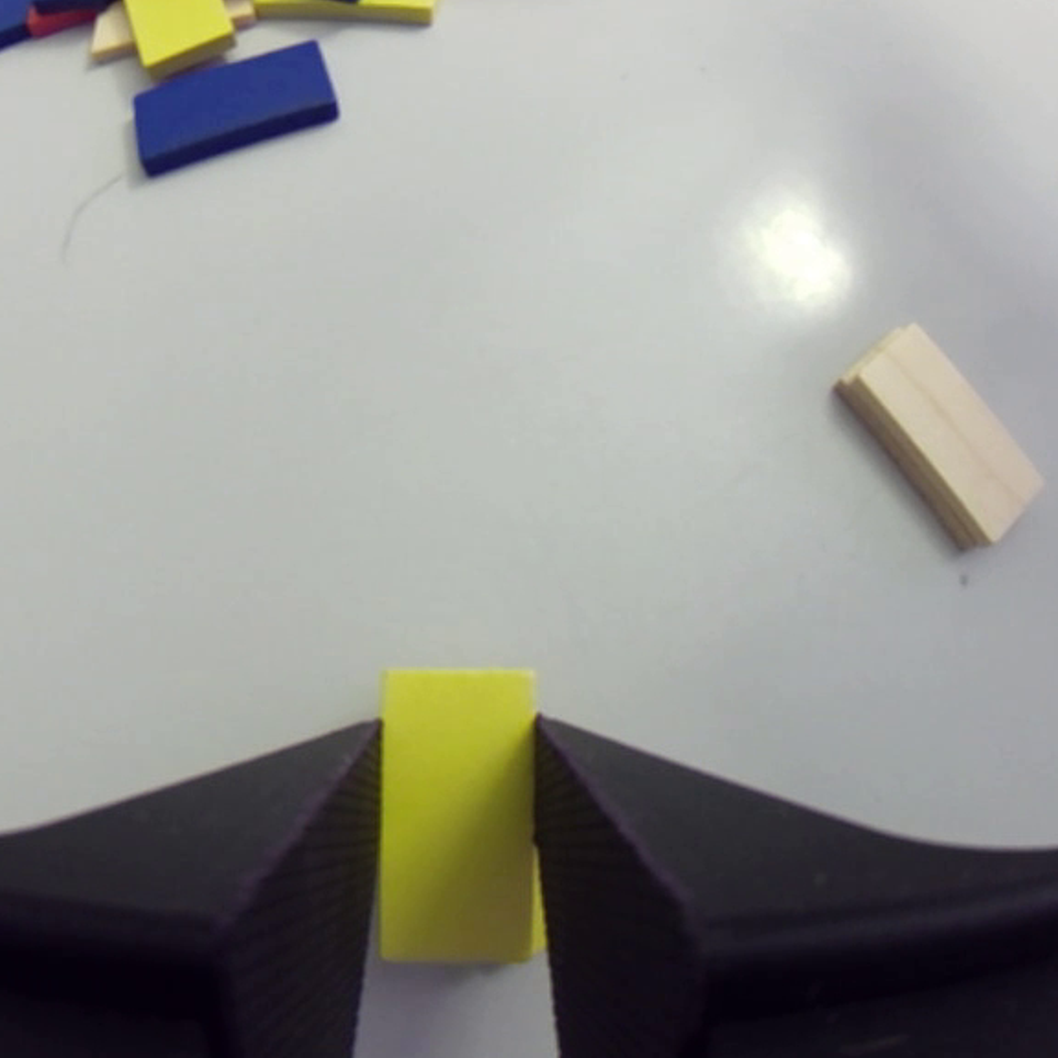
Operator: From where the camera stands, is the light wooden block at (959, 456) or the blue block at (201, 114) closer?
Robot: light wooden block
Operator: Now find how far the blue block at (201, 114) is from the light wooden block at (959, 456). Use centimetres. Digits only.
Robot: 16.1
